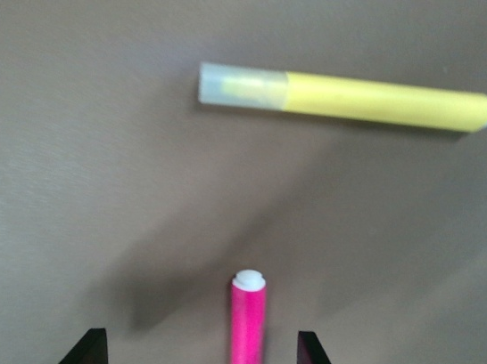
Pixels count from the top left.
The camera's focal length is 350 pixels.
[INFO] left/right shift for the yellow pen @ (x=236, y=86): 1.4 cm right
